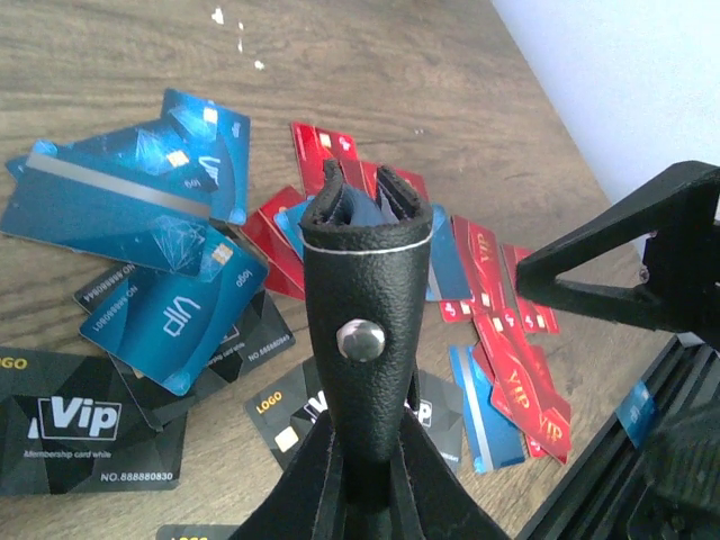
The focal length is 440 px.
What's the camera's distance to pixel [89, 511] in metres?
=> About 0.169 metres
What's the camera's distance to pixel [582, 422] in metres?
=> About 0.373 metres
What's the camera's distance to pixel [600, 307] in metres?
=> About 0.172 metres
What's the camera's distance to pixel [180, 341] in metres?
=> About 0.211 metres
